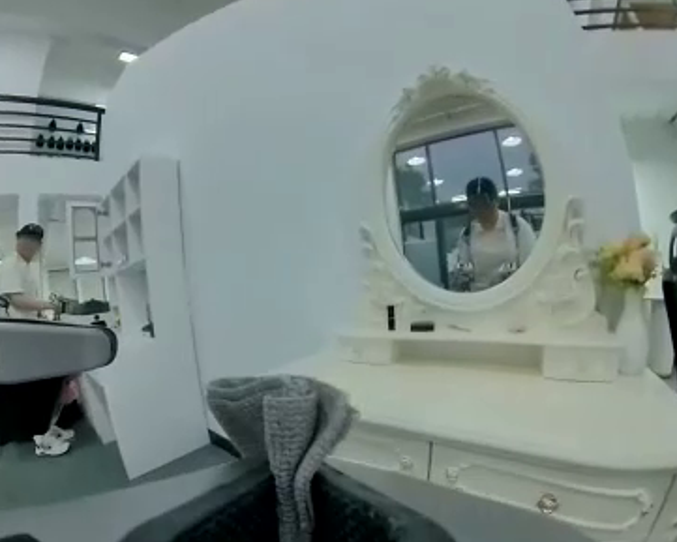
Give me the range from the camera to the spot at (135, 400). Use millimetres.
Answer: I'd estimate 1226 mm.
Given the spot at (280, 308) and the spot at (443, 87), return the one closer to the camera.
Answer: The spot at (443, 87) sits closer.
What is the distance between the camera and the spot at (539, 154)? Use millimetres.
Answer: Close to 668 mm.
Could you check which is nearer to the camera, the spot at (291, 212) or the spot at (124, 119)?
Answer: It's the spot at (291, 212).
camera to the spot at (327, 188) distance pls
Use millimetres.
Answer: It's roughly 1027 mm from the lens.
